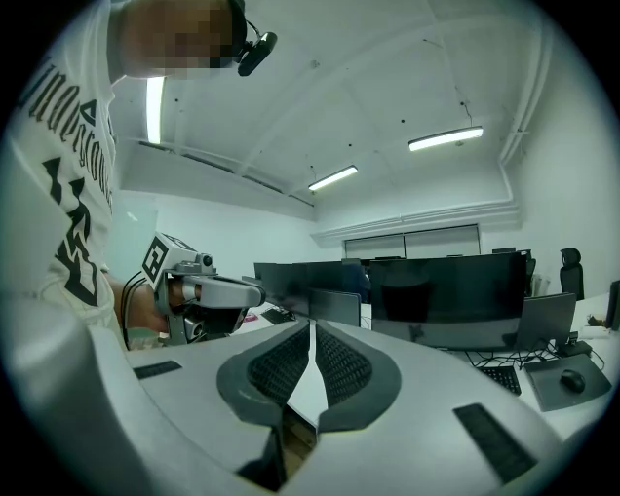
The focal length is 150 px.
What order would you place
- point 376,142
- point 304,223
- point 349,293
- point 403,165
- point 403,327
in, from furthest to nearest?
point 304,223 > point 403,165 > point 376,142 > point 349,293 > point 403,327

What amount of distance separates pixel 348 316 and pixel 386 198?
11.670ft

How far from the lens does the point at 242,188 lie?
10.974 feet

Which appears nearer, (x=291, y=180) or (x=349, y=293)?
(x=349, y=293)

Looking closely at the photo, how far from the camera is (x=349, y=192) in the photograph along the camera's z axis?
13.707ft

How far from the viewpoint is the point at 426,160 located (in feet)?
8.382

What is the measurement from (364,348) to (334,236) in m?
4.460

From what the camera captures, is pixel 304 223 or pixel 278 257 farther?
pixel 304 223

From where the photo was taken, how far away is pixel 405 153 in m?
2.532

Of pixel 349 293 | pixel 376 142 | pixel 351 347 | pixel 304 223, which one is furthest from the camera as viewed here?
pixel 304 223

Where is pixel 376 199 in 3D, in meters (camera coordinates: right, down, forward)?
(1.785, -1.309, 3.633)

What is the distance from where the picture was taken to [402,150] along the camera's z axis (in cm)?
247.1

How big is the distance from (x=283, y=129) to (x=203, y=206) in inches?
86.87

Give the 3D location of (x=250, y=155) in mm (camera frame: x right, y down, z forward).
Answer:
(-1232, -1896, 2612)

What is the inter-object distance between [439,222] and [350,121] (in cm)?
276.5

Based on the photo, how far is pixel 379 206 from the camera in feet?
11.767

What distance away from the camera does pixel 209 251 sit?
264.7 cm

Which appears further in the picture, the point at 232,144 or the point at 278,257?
the point at 278,257

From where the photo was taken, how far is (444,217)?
250.9 cm

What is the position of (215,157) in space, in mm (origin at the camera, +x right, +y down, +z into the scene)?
(-2174, -2088, 2753)

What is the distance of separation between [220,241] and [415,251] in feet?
14.812

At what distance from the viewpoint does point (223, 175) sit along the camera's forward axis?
303.0 cm

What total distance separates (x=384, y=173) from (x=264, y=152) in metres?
2.966
